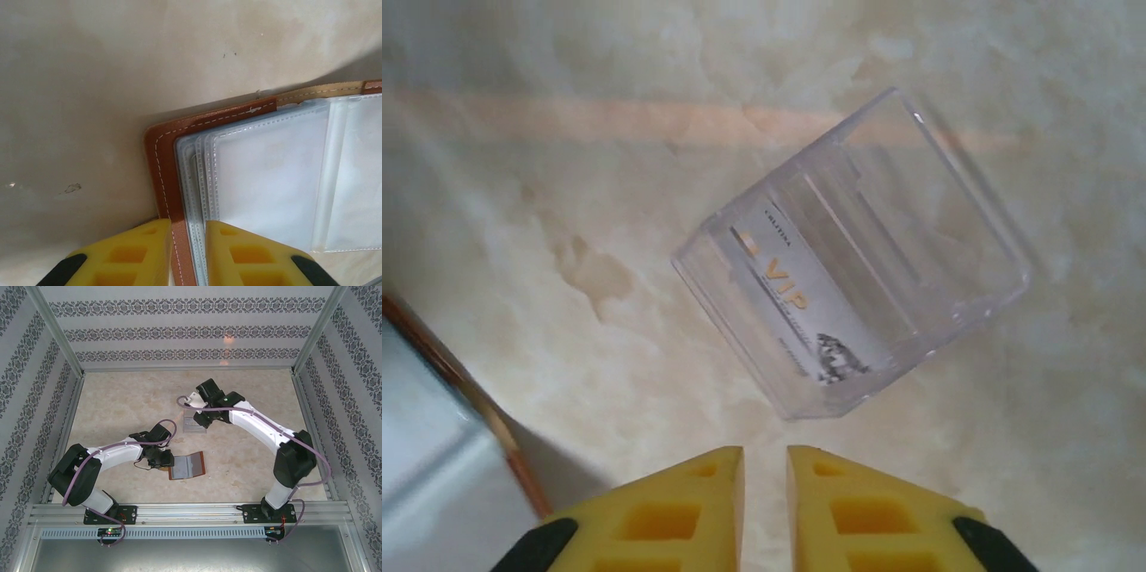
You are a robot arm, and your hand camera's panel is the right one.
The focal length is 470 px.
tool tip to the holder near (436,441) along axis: 9.6 cm.
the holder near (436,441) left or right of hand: Left.
